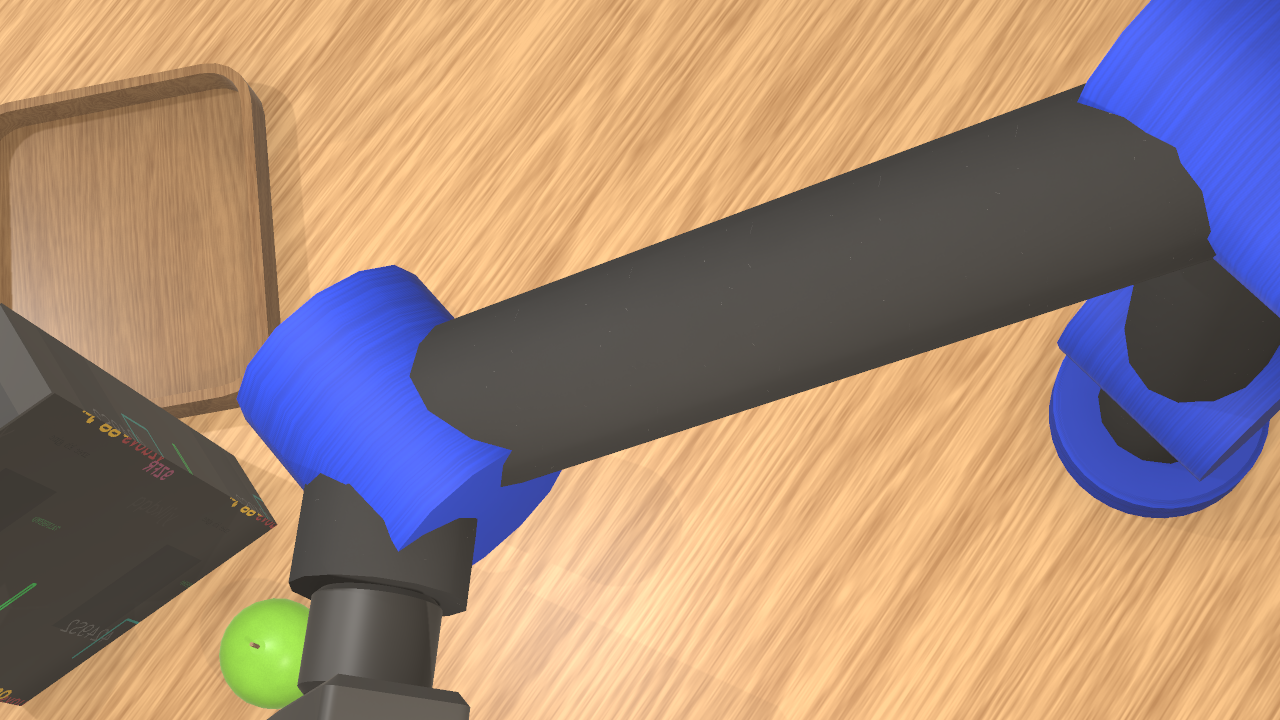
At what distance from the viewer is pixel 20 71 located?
1.197 metres

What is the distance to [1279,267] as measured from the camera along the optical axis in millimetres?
535

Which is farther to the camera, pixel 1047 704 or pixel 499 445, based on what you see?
pixel 1047 704

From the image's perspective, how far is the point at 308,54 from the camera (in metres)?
1.168

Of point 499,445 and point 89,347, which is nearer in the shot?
point 499,445

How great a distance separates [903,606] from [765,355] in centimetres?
43.5

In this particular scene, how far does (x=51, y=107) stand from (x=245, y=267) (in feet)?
0.607

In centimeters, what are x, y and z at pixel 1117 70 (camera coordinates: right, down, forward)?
(15.5, -9.4, 54.7)

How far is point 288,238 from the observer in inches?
44.40

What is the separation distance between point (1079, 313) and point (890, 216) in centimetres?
31.8

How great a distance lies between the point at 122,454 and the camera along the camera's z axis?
87.0 cm

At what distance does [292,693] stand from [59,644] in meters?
0.150

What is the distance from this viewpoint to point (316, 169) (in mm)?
1140

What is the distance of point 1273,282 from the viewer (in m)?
0.541

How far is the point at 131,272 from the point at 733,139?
41.4 cm

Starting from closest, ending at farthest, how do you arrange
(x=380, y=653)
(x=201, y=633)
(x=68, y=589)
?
(x=380, y=653) → (x=68, y=589) → (x=201, y=633)

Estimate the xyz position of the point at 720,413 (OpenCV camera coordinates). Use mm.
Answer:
(30, 20, 632)

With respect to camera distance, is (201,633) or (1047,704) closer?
(1047,704)

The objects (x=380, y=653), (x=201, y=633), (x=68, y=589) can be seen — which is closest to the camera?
(x=380, y=653)

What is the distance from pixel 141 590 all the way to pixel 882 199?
0.617 m

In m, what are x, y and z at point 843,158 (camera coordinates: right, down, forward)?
(0.132, -0.130, 1.089)

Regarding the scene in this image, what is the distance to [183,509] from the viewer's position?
96.7 cm

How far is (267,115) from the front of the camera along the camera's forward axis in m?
1.158
